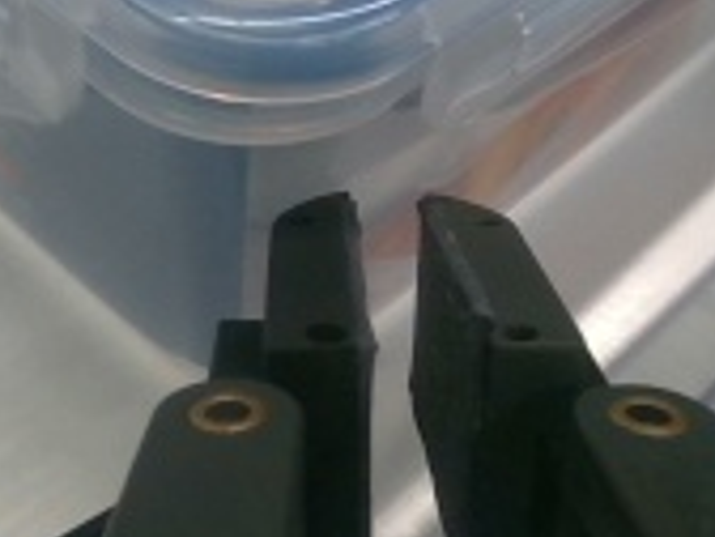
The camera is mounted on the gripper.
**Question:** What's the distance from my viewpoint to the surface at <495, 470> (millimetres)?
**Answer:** Depth: 83 mm.

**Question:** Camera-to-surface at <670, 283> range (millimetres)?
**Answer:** I'd say 161 mm.

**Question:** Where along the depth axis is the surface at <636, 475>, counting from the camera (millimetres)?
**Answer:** It's about 68 mm away.

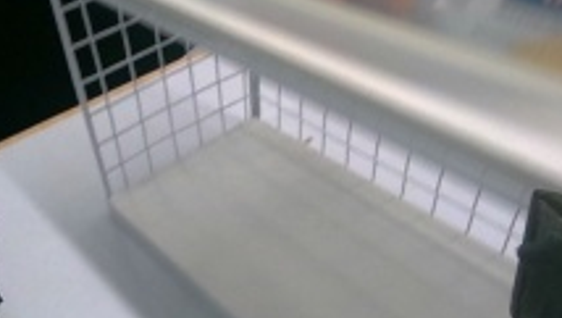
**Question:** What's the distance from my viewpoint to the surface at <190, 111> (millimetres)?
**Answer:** Depth: 527 mm.

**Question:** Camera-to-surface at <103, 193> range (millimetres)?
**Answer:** I'd say 447 mm.

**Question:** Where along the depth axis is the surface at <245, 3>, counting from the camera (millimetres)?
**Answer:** It's about 235 mm away.

